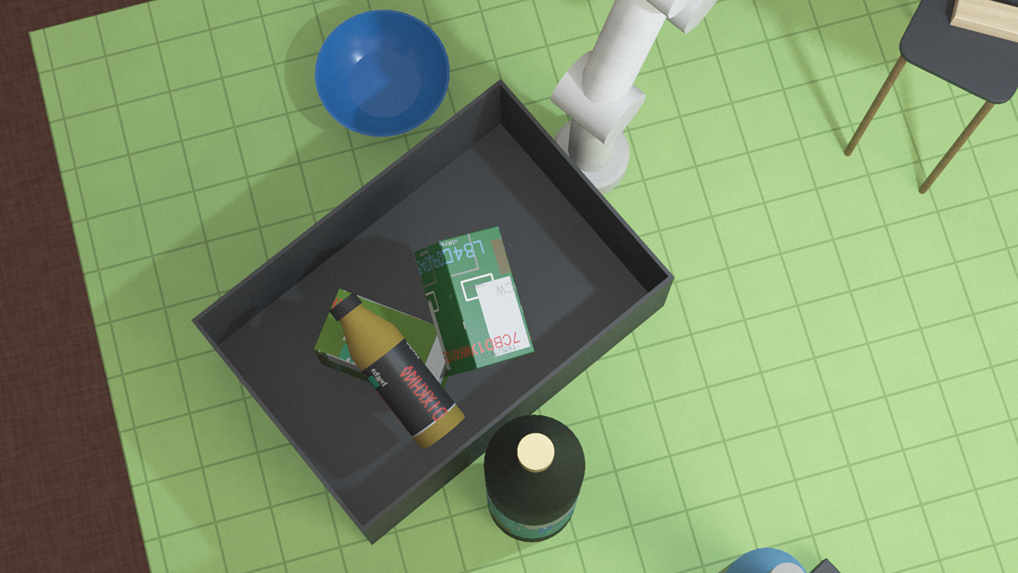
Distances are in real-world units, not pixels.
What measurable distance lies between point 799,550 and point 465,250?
44.9 cm

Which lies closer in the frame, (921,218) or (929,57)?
(929,57)

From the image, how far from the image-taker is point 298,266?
5.744 feet

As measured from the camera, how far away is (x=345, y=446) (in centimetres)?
175.5

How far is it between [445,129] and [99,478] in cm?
100.7

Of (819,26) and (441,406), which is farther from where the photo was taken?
(819,26)

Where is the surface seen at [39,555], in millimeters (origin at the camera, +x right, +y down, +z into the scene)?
(-653, 375, 2450)

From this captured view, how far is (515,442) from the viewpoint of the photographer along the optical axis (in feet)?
4.857

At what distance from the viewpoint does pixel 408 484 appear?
1746 millimetres

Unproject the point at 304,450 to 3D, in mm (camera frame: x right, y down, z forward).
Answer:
(-204, 163, 1754)

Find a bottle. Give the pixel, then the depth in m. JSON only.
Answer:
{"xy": [533, 477], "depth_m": 1.468}

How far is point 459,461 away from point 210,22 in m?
0.554

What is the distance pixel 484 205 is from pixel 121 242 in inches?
14.75

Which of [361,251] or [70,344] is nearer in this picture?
[361,251]

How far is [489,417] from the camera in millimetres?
1762

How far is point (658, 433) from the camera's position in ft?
5.778

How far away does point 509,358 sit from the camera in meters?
1.647

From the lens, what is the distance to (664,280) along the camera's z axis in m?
1.675

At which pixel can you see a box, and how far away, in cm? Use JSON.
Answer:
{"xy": [473, 300], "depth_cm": 164.0}
